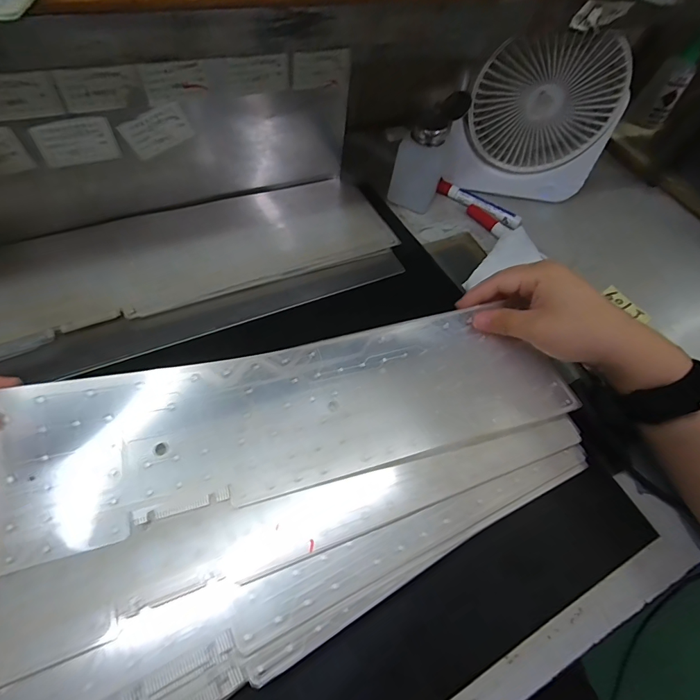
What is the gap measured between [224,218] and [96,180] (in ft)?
0.390

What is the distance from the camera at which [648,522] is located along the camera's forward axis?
0.335 m

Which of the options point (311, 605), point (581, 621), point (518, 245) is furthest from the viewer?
point (518, 245)

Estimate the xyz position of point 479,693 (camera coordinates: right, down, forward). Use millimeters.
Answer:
(82, 217, 265)

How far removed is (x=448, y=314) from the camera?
37.2cm

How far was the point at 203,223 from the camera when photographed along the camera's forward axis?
437 mm

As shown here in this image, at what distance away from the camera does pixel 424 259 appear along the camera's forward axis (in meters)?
0.469

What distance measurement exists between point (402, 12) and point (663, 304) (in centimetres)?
42.3

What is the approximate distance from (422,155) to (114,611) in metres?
0.488

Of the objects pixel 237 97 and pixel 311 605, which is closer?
pixel 311 605

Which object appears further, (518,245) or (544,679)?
(518,245)

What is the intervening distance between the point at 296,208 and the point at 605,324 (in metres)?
0.336

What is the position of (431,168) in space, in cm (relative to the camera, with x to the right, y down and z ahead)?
(9.8, -21.6, 48.7)

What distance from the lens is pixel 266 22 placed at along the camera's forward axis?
23.3cm

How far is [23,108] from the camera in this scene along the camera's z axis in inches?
13.09

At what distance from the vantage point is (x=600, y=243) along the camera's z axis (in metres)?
0.535

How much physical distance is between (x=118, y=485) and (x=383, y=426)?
18.4 cm

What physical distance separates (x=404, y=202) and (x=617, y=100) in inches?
10.02

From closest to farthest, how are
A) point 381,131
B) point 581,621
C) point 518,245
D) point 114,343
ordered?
point 581,621 → point 114,343 → point 518,245 → point 381,131

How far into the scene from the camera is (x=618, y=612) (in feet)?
0.985

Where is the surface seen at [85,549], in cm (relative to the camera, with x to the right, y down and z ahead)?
(-16.0, 12.1, 25.7)

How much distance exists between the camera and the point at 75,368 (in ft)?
1.160

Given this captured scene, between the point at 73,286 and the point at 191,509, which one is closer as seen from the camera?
the point at 191,509
